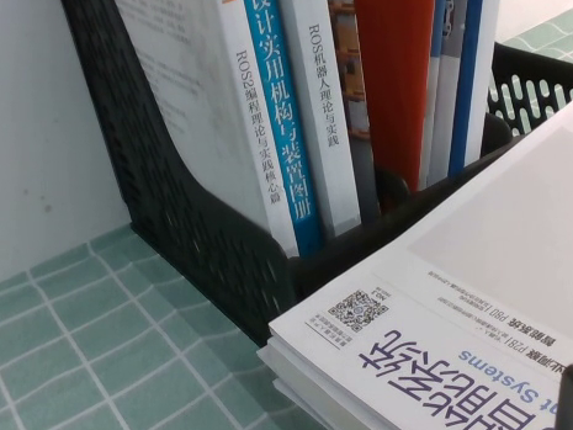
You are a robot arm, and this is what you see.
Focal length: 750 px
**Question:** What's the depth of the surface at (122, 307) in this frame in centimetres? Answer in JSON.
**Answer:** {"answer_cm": 53.3}

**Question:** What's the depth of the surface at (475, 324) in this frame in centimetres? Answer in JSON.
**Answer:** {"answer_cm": 33.0}

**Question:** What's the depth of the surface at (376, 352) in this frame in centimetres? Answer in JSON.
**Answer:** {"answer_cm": 32.8}

